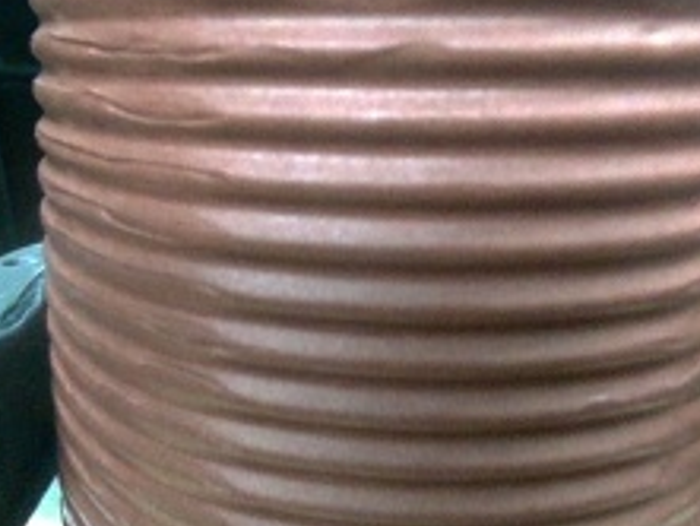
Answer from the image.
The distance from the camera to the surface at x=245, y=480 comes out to 5.2 cm.
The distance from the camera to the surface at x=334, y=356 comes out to 4.9 cm.
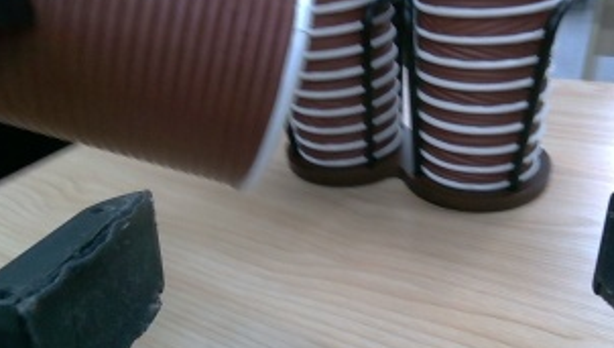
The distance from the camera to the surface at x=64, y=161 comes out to 44.9 cm.
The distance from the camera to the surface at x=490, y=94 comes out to 25.1 cm.
